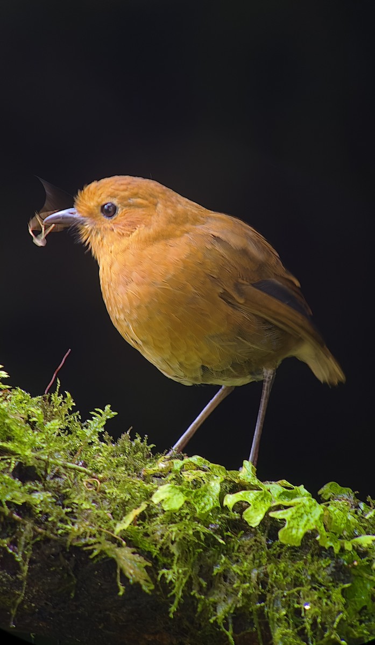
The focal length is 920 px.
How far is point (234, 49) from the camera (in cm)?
38.5
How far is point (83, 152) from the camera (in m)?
0.42
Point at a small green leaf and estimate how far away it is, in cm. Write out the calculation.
Pixel: (299, 520)
Edges: (278, 537), (319, 504)
Span in the image = √((319 − 278)² + (537 − 504)²) = 53 px
Actual span ≈ 1.8 cm
Depth = focal length × actual span / span in the image = 920 × 1.8 / 53 = 31.2 cm
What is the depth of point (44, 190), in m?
0.43
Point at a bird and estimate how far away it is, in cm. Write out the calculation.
Pixel: (191, 289)
Edges: (44, 183), (336, 384)
Span in the image = √((336 − 44)² + (384 − 183)²) = 354 px
Actual span ≈ 15.2 cm
Depth = focal length × actual span / span in the image = 920 × 15.2 / 354 = 39.5 cm
